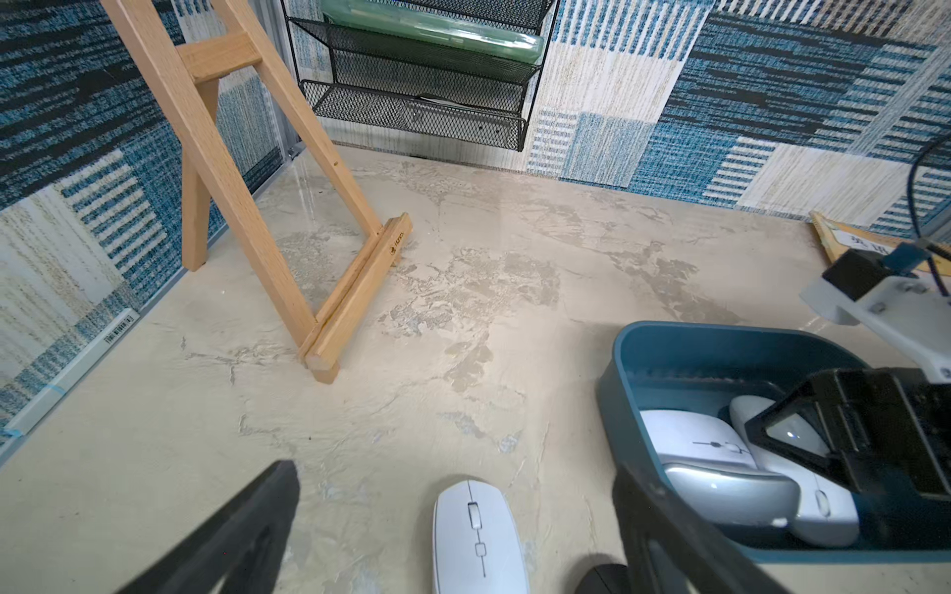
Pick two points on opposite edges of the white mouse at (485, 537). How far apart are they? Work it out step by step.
Physical span ≈ 5.4 cm
Endpoints: (433, 537), (518, 537)
Apparent span = 518 - 433 = 85 px
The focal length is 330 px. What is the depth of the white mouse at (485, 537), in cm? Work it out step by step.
Depth = focal length × physical span / apparent span = 330 × 5.4 / 85 = 21.0 cm
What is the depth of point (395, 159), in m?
0.579
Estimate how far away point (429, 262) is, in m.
0.410
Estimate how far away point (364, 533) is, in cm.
22.4
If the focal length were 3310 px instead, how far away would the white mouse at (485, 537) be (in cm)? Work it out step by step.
Depth = focal length × physical span / apparent span = 3310 × 5.4 / 85 = 210.3 cm
